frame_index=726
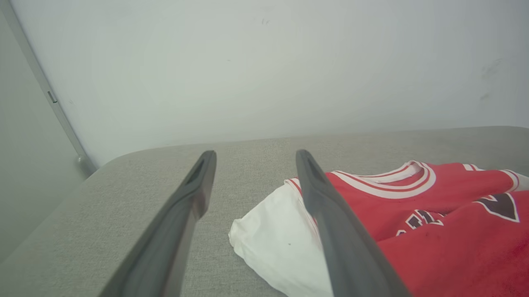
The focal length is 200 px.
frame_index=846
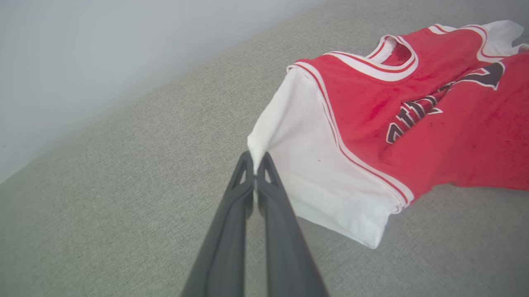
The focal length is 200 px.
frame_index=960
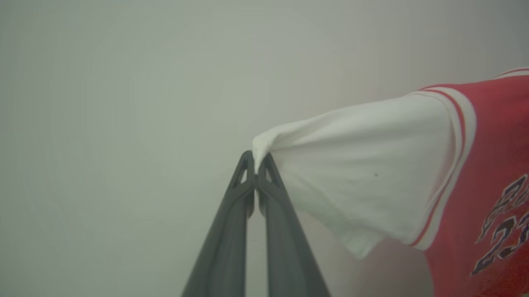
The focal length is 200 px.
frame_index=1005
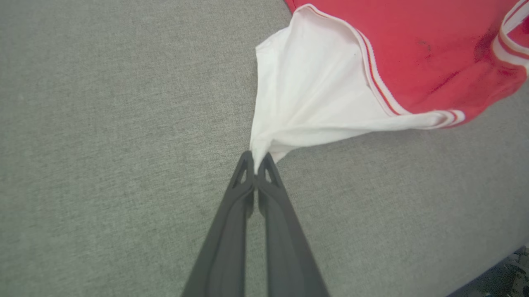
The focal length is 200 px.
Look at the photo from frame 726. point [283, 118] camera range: 65.0 centimeters
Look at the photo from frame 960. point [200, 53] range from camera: 28.4 centimeters
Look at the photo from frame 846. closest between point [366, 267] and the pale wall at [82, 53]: point [366, 267]
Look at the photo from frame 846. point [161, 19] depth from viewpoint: 40.4 centimeters
